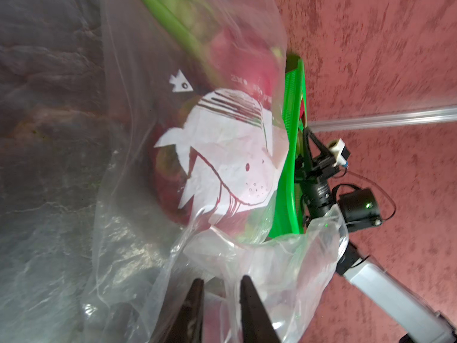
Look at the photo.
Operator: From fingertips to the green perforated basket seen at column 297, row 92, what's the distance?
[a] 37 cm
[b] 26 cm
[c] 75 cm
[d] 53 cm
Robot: a
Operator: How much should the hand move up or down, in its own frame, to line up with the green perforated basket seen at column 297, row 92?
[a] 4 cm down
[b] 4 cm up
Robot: b
